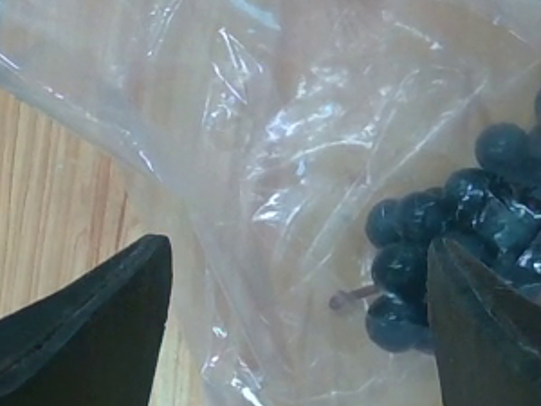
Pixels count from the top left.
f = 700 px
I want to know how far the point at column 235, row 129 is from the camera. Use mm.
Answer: 279 millimeters
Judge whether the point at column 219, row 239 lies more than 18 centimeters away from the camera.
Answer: Yes
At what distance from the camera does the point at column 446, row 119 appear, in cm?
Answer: 26.4 centimeters
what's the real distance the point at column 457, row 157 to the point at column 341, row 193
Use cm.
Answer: 4.6 centimeters
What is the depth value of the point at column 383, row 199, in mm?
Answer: 263 millimeters
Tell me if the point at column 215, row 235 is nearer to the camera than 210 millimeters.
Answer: No
